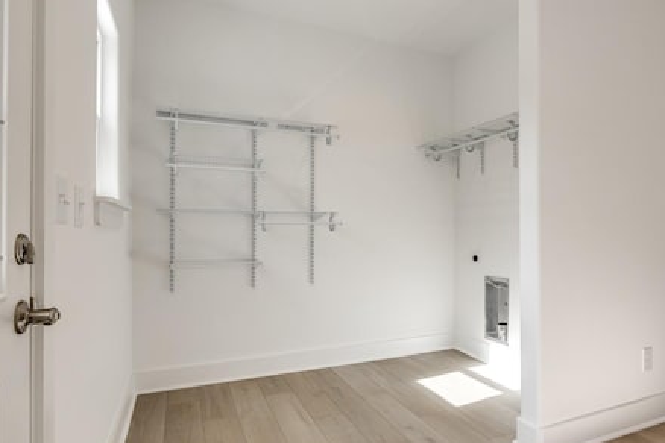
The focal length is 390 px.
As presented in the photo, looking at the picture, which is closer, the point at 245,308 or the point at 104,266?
the point at 104,266

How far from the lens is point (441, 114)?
349 centimetres

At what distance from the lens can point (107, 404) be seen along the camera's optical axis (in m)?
1.69

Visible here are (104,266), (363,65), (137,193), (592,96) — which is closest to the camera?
(104,266)

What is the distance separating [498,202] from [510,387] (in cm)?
134

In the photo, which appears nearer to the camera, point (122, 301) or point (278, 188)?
point (122, 301)

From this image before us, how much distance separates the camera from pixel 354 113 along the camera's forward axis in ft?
10.3

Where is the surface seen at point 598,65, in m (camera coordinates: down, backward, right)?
(-0.82, -1.98, 1.41)

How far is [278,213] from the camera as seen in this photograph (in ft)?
9.44

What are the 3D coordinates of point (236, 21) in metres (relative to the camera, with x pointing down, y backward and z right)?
(-1.45, -2.86, -0.69)

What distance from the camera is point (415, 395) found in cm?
246

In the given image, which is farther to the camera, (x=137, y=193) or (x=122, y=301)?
(x=137, y=193)

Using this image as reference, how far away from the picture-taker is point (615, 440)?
1895 mm

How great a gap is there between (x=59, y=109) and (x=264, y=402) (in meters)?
1.95

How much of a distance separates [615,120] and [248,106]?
7.58 ft

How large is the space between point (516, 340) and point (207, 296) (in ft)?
7.31

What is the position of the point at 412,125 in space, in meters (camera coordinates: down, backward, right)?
(-0.85, -3.37, 0.71)

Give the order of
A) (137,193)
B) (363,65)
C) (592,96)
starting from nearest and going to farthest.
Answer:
(592,96)
(137,193)
(363,65)

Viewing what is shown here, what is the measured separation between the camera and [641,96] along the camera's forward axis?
2106 millimetres

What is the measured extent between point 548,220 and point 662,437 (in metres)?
1.31

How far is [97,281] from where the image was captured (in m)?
1.53

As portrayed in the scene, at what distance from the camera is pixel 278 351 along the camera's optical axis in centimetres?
287

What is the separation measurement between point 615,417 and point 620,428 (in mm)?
71
